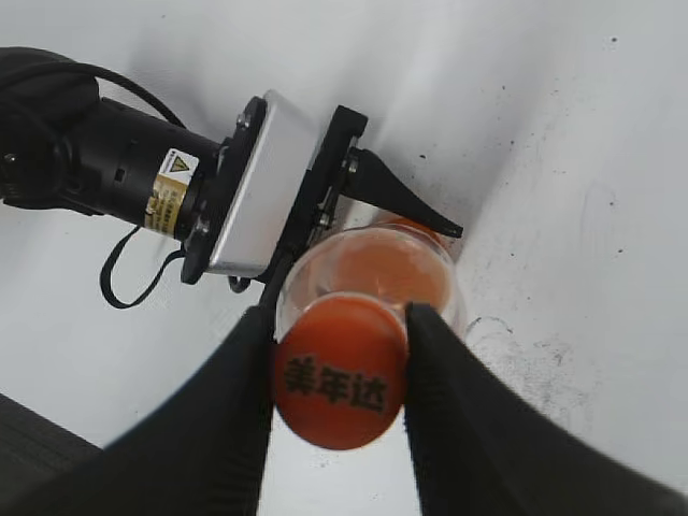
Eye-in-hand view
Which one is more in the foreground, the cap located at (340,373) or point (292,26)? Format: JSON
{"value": "cap located at (340,373)"}

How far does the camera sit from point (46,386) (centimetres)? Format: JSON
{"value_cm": 39.4}

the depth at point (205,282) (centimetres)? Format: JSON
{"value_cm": 36.7}

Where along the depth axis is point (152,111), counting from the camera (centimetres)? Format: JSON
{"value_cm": 36.2}

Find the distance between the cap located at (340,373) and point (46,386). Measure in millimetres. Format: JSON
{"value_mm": 373}

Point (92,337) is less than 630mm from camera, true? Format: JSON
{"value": true}

